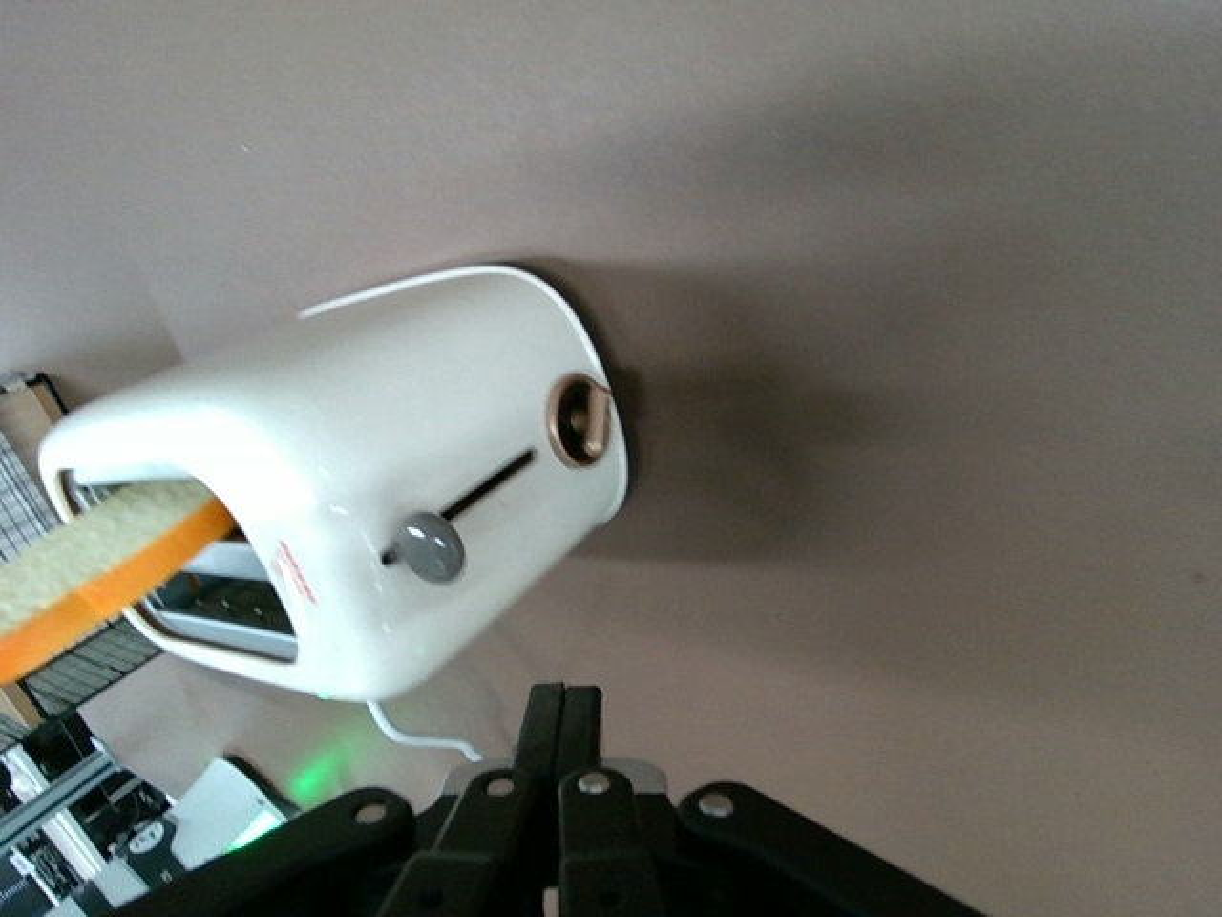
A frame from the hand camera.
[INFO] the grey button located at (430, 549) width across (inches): 0.9
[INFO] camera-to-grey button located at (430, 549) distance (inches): 8.8
